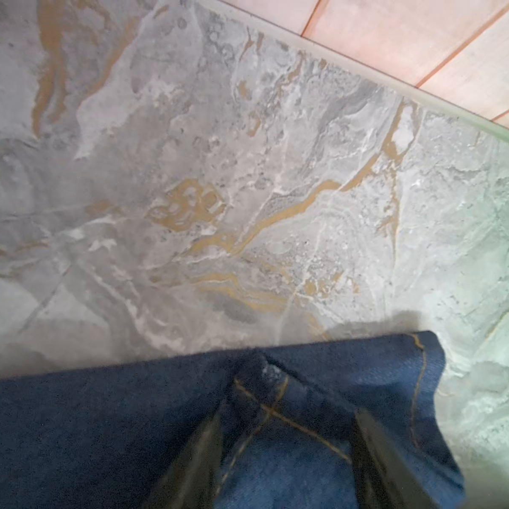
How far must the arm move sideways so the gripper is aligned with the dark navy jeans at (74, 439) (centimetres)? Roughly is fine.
For the dark navy jeans: 6 centimeters to the left.
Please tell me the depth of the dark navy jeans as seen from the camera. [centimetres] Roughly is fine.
Maybe 8 centimeters.
